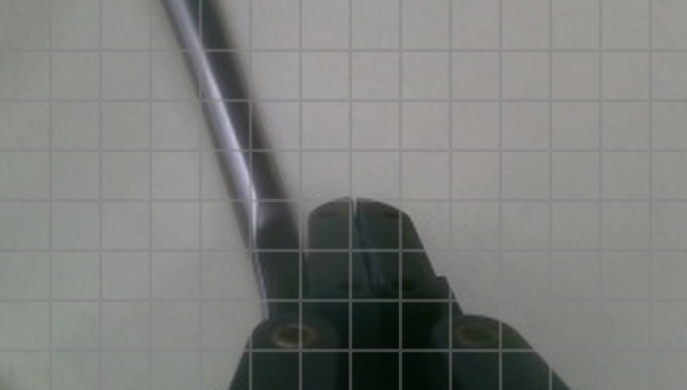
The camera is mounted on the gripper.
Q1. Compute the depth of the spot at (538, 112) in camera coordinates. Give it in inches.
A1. approximately 5.2 inches

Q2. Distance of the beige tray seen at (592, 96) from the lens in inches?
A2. approximately 5.3 inches

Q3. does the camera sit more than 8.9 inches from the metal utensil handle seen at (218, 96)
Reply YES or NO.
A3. NO

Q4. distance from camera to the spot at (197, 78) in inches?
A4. approximately 4.8 inches

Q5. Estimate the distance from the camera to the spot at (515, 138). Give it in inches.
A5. approximately 5.1 inches

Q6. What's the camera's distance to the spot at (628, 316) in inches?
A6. approximately 4.8 inches

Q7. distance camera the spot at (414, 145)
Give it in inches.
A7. approximately 5.0 inches

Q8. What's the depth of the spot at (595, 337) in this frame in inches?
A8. approximately 4.7 inches

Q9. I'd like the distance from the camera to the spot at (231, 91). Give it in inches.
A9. approximately 4.8 inches

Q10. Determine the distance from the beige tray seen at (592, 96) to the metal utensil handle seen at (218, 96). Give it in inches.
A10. approximately 3.4 inches

